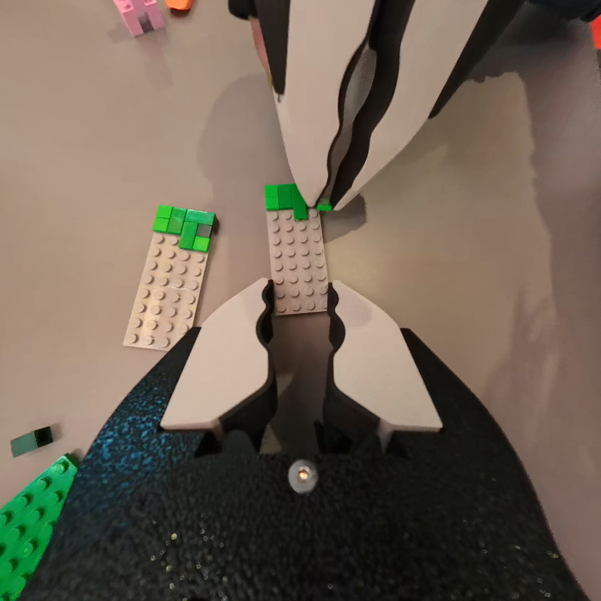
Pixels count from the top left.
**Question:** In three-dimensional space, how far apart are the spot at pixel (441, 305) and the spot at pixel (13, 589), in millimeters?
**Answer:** 235

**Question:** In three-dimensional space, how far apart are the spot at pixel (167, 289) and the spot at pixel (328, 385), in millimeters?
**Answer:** 111

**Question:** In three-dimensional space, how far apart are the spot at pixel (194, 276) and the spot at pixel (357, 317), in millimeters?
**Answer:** 96

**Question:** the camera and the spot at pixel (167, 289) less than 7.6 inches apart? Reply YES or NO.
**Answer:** YES

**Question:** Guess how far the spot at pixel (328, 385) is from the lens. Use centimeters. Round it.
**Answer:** 7

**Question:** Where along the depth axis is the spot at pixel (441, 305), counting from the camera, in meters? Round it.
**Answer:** 0.15

